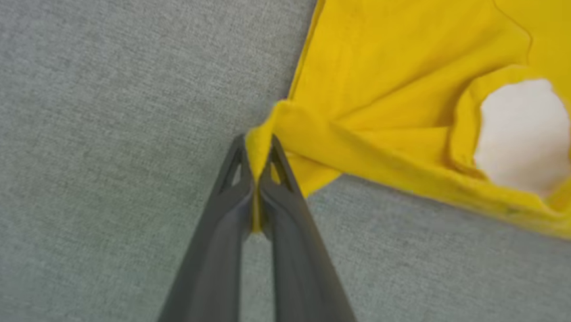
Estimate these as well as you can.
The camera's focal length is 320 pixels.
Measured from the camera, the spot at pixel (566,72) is 17 centimetres away.
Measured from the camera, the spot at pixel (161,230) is 12 centimetres away.
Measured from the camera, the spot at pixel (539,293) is 16 centimetres away.
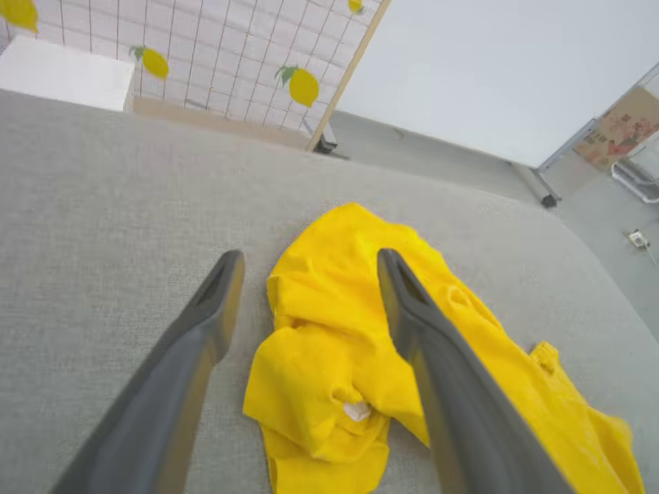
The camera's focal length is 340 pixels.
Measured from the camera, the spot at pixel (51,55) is 58 centimetres away.
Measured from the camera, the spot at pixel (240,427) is 18 centimetres away.
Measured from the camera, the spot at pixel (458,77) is 112 centimetres away.
